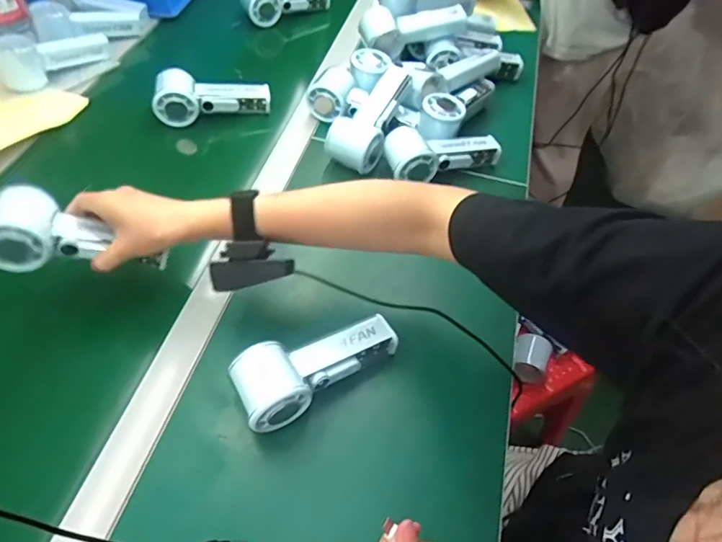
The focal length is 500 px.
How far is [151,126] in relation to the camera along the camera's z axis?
0.729m

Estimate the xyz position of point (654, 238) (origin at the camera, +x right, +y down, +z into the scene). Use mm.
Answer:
(166, -18, 284)

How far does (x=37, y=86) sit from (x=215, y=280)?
550mm

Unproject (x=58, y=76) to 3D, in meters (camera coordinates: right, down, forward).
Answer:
(-0.456, -0.292, 0.755)

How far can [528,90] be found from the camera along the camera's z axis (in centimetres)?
80.2

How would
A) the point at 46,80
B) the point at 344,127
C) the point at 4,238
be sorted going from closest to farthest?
the point at 4,238 → the point at 344,127 → the point at 46,80

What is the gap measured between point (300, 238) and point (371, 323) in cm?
10.9

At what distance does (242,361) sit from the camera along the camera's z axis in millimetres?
436

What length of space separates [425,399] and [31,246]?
1.261ft

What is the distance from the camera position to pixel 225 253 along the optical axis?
0.437 meters

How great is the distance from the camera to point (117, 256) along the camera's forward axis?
0.453m

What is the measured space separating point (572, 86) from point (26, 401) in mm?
1139

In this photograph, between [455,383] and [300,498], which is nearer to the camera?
[300,498]

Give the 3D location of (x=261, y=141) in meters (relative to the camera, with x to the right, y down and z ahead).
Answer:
(-0.152, -0.197, 0.765)

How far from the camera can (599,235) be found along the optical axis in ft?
1.006

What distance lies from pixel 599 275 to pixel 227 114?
23.11 inches

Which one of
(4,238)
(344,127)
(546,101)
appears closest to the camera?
(4,238)

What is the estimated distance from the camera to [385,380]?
482 mm

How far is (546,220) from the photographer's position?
0.349 m

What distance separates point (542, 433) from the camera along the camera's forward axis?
1.082 m

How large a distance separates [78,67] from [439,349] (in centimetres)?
69.3

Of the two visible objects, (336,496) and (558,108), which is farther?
(558,108)

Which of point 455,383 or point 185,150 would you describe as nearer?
point 455,383
